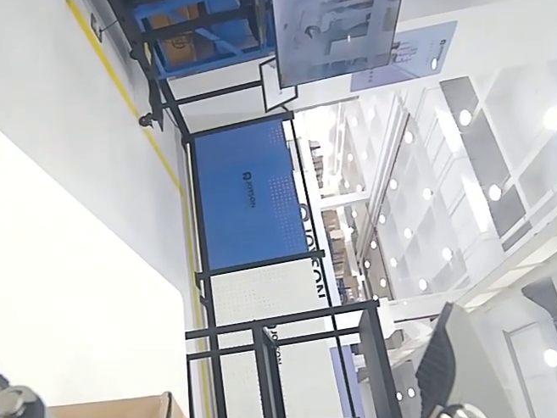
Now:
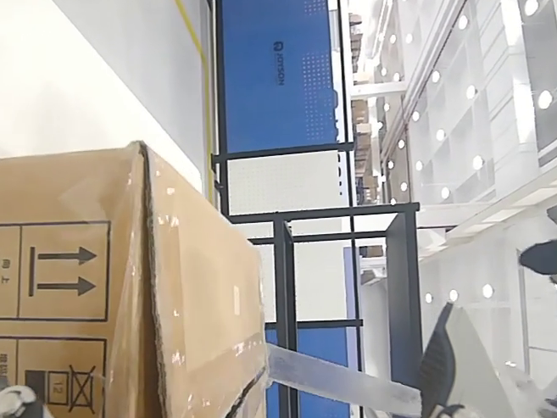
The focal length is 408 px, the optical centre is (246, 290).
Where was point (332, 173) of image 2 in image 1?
[310, 278]
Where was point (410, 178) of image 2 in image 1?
[388, 274]
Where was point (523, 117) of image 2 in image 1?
[479, 209]
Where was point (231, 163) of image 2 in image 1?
[214, 278]
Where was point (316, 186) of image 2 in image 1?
[296, 291]
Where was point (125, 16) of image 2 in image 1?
[112, 166]
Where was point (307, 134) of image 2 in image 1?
[281, 246]
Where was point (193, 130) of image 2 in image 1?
[177, 254]
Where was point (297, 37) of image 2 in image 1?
[265, 167]
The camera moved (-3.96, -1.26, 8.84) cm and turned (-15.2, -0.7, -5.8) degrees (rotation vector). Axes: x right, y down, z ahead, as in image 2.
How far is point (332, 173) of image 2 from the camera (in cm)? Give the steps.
Match in image 1: (310, 278)
Lens distortion: small
Without the rotation = (310, 278) rotated by (15.2, 0.7, 5.8) degrees = (325, 173)
Parallax in x = 325 - 332 = -7 px, too small to triangulate
Depth ≈ 319.2 cm
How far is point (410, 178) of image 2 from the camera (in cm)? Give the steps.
Match in image 1: (388, 274)
Lens distortion: small
Without the rotation = (388, 274) rotated by (15.2, 0.7, 5.8) degrees = (406, 177)
Parallax in x = 406 - 410 = -4 px, too small to triangulate
Depth ≈ 531.5 cm
